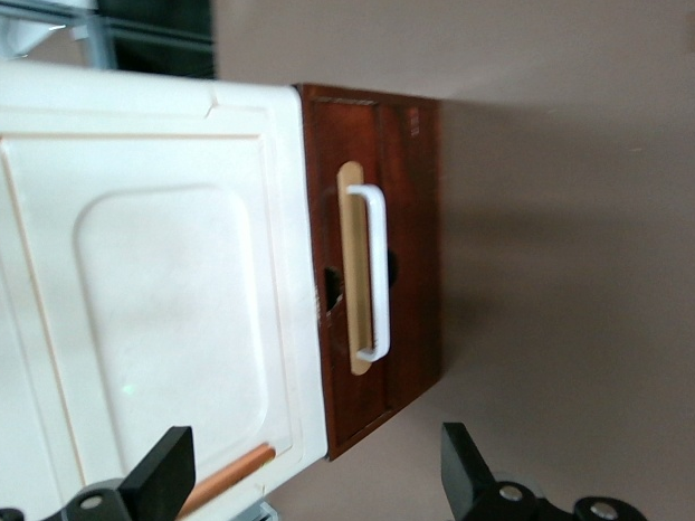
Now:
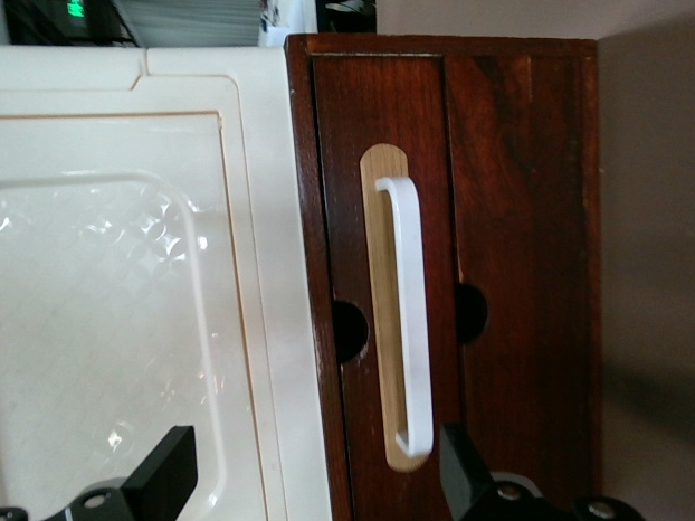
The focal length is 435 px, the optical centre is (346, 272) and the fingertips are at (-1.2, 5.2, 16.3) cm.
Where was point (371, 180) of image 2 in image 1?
[344, 186]
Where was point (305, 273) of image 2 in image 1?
[310, 251]
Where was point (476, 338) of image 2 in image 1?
[394, 283]
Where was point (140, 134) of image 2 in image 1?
[211, 151]
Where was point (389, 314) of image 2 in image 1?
[354, 273]
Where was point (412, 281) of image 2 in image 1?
[379, 252]
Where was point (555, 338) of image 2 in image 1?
[425, 280]
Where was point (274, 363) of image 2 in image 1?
[293, 317]
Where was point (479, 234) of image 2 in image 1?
[395, 218]
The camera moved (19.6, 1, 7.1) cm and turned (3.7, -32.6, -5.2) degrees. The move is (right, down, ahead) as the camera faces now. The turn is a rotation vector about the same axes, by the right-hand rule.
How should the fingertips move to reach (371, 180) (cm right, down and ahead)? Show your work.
Same point in image 1: (344, 186)
Lens distortion: small
Without the rotation = (344, 186) rotated by (-3.7, 32.6, 5.2) degrees = (628, 215)
Disparity in x = 628 − 371 = 257 px
Pixels from centre = 628 − 346 = 282 px
Depth = (focal length × move right − pixels from centre × move ahead) ÷ disparity = (435 × 19.6 − 282 × 7.1) ÷ 257 = (8526 − 2002.2) ÷ 257 = 6523.8 ÷ 257 = 25.4 cm
Right of the camera = (x − centre x) × depth ÷ focal length = (371 − 346) × 25.4 ÷ 435 = 1.5 cm
Down from the camera = (y − centre y) × depth ÷ focal length = (180 − 272) × 25.4 ÷ 435 = -5.4 cm
From the fingertips = (right, down, depth) − fingertips = (1.5, -5.4, 25.4) − (-1.2, 5.2, 16.3) = (2.7, -10.6, 9.1) cm
Would closing now pinch that exact spot? no
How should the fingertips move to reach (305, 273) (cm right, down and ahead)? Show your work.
Same point in image 1: (310, 251)
Lens distortion: small
Without the rotation = (310, 251) rotated by (-3.7, 32.6, 5.2) degrees = (577, 288)
Disparity in x = 577 − 305 = 272 px
Pixels from centre = 577 − 346 = 231 px
Depth = (focal length × move right − pixels from centre × move ahead) ÷ disparity = (435 × 19.6 − 231 × 7.1) ÷ 272 = (8526 − 1640.1) ÷ 272 = 6885.9 ÷ 272 = 25.3 cm
Right of the camera = (x − centre x) × depth ÷ focal length = (305 − 346) × 25.3 ÷ 435 = -2.4 cm
Down from the camera = (y − centre y) × depth ÷ focal length = (273 − 272) × 25.3 ÷ 435 = 0.1 cm
From the fingertips = (right, down, depth) − fingertips = (-2.4, 0.1, 25.3) − (-1.2, 5.2, 16.3) = (-1.2, -5.1, 9.0) cm
Would closing now pinch that exact spot? no
